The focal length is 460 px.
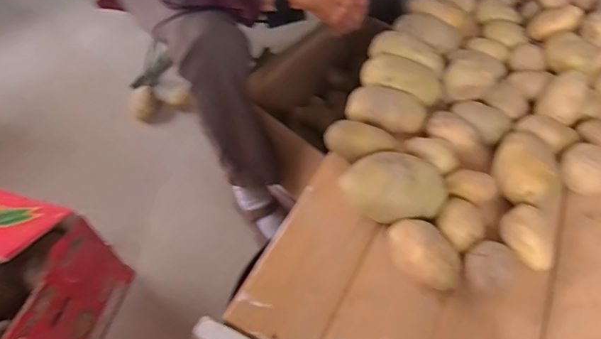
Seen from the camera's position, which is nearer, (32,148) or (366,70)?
(366,70)

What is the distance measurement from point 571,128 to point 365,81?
0.284 metres

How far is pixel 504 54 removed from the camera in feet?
2.301

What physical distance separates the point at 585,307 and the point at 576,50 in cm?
35.9

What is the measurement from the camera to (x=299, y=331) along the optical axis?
0.456 metres

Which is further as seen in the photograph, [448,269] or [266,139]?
[266,139]

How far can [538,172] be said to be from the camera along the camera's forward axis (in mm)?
518

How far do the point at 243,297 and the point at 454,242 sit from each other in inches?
9.06

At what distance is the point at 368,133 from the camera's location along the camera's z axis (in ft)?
1.885

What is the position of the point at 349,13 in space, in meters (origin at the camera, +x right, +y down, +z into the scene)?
(0.083, -0.261, 0.750)

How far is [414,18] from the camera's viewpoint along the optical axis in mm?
712

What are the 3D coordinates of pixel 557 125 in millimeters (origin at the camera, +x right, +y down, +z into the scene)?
(341, -58, 573)

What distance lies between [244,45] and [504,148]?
0.460 metres

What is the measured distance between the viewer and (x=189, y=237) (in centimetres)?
100.3

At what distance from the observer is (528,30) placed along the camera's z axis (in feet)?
2.332

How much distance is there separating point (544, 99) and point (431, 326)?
14.41 inches

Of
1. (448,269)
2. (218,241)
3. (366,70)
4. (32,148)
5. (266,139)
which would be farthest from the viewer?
(32,148)

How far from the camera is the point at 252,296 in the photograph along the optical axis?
0.474 meters

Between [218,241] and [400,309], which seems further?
[218,241]

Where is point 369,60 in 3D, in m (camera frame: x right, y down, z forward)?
(0.100, -0.158, 0.647)

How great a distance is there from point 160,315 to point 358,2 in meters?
0.721

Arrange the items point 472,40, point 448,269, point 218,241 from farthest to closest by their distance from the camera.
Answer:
point 218,241, point 472,40, point 448,269

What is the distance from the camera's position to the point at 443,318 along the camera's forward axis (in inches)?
18.31
